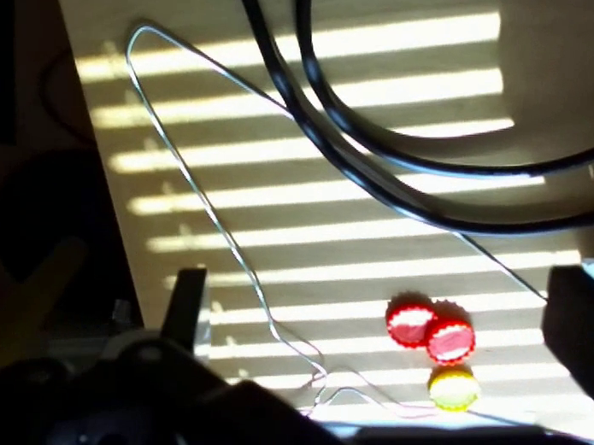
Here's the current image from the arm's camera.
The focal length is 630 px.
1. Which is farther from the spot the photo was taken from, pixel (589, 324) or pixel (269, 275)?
pixel (269, 275)
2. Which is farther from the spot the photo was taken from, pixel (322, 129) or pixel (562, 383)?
pixel (562, 383)
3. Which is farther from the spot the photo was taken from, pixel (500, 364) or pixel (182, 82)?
pixel (500, 364)
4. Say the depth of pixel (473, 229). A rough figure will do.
36 centimetres
